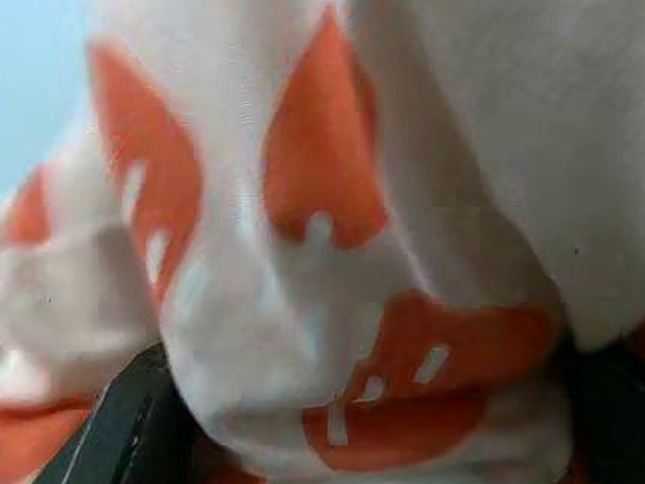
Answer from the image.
- Along the viewing direction, how far away is point (294,407)? Reply in plain English.
- The depth is 80 millimetres.
- Could you estimate how far point (525,350) is from the camera? Reply in plain English.
- The camera is 81 millimetres from point (525,350).
- I'd like to know the distance between point (423,32) and point (115,180). Reply in plain English.
- I get 43 millimetres.
- Tell me which of point (37,393) and point (629,99) is more distant from the lens. Reply in plain English.
- Point (37,393) is the more distant one.
- Let me know the depth of point (423,32). Reply in plain English.
- Close to 60 millimetres.
